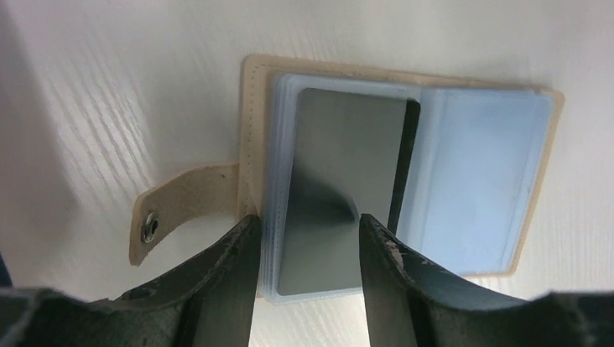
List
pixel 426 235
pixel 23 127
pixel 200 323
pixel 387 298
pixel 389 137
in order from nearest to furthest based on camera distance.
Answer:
pixel 200 323
pixel 387 298
pixel 23 127
pixel 389 137
pixel 426 235

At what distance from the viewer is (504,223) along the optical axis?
0.617ft

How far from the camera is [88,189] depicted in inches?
5.20

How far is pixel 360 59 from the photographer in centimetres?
14.8

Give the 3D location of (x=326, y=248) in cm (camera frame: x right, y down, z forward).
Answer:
(0.9, 3.3, 16.0)

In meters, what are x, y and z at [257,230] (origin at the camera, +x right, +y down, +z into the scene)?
(-0.018, 0.021, 0.133)

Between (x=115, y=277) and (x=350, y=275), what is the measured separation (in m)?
0.100

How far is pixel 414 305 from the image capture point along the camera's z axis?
0.065m

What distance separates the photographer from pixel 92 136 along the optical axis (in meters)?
0.128

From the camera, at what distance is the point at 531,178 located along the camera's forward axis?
18.3cm

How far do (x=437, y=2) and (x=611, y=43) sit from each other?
11.1 cm

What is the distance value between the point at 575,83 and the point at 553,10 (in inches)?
1.66

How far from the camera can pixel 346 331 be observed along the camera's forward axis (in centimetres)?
18.7

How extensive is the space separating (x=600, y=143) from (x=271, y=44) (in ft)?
0.651

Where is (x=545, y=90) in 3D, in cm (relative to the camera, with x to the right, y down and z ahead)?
(12.2, -4.2, 18.2)

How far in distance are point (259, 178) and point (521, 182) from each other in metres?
0.133

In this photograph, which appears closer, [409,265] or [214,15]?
[409,265]

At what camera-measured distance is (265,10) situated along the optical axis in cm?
13.3

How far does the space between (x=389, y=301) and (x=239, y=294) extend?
0.134 ft

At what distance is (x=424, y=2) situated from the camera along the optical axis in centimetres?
15.0

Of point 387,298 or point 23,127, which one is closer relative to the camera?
point 387,298

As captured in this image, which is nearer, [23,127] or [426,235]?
[23,127]

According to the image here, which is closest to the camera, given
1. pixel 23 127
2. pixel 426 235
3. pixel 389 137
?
pixel 23 127
